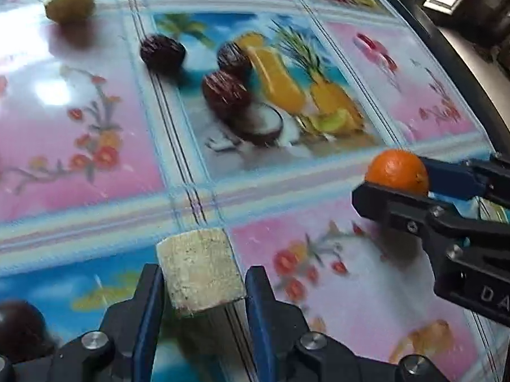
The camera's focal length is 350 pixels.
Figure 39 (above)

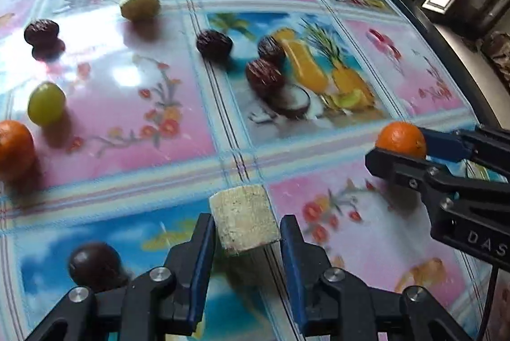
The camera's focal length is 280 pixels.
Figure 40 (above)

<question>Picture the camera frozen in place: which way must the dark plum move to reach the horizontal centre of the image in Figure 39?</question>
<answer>Right.</answer>
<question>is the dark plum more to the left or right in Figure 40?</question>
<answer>Left.</answer>
